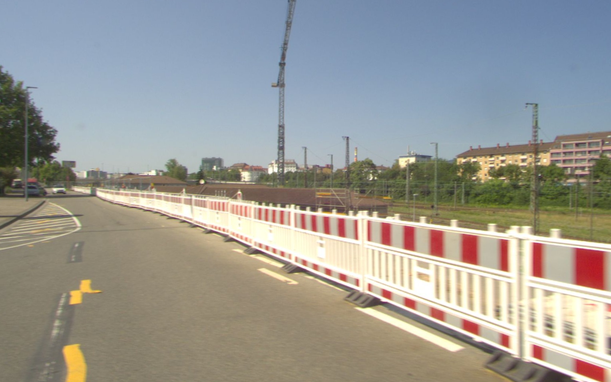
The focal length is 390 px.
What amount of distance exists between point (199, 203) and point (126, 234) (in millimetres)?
2590

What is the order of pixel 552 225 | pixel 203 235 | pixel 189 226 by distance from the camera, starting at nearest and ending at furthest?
pixel 203 235
pixel 189 226
pixel 552 225

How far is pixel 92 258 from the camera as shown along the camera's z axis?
8461mm

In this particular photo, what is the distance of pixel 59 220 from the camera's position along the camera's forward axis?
58.5 feet

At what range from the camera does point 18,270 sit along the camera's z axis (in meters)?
7.40

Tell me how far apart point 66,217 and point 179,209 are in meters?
6.31

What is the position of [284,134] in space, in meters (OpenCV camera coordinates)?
(-4.03, -10.71, 76.94)

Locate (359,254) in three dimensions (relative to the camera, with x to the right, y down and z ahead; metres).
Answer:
(1.20, 1.33, 8.57)

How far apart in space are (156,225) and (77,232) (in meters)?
2.80

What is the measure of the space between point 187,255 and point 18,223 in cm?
1246

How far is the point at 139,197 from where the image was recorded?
26236 mm

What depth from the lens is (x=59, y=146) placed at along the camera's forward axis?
55.6 m

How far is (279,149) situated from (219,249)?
223ft

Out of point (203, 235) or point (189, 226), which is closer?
point (203, 235)

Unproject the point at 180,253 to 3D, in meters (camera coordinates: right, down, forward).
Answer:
(-2.76, 1.32, 8.84)

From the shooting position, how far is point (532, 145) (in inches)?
1640

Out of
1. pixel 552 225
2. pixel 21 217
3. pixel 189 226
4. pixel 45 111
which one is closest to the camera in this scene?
pixel 189 226

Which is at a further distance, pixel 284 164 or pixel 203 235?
pixel 284 164

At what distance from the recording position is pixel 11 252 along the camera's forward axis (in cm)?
959

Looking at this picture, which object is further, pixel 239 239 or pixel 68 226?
pixel 68 226

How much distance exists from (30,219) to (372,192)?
34.5m

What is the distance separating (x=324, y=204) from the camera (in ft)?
165

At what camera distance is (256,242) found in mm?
9000
